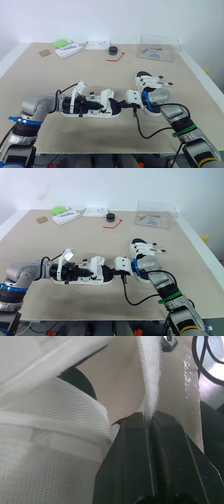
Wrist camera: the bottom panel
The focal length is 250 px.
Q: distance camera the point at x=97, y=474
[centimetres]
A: Roughly 6.4 centimetres
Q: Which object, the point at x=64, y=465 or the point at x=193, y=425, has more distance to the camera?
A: The point at x=193, y=425
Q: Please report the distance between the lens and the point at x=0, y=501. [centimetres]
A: Roughly 7.0 centimetres
